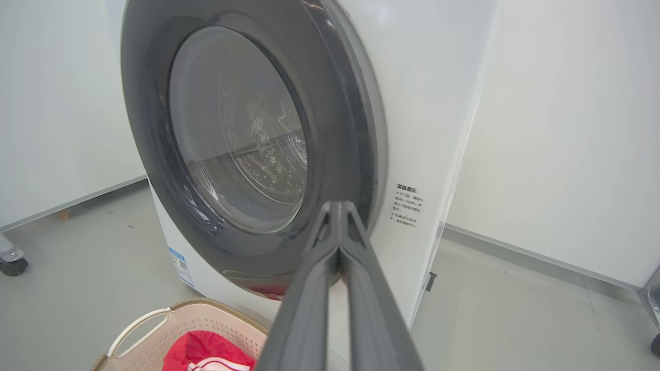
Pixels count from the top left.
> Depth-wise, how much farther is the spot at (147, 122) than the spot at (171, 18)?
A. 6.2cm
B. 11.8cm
B
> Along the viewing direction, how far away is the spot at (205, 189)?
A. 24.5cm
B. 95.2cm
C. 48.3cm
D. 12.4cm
C
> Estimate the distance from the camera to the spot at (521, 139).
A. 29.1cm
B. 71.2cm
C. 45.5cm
B
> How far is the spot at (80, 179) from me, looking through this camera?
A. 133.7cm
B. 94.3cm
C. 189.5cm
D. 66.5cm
B
